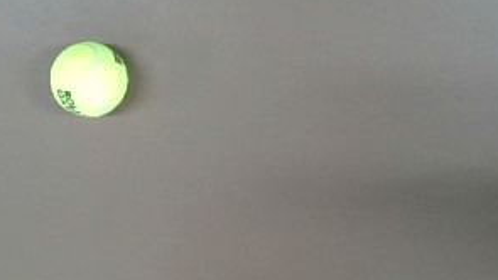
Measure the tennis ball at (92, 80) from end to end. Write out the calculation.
Real size ≈ 6.6 cm
Edges: (51, 80), (127, 80)
Size in pixels = 127 − 51 = 76 px
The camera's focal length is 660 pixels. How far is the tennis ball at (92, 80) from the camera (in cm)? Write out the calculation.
Distance from the camera = focal length × real size / size in pixels = 660 × 6.6 / 76 = 57.3 cm
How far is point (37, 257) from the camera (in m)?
0.659
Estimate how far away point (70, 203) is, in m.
0.649
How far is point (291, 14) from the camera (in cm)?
61.7
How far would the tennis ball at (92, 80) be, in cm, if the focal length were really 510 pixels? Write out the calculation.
Distance from the camera = focal length × real size / size in pixels = 510 × 6.6 / 76 = 44.3 cm
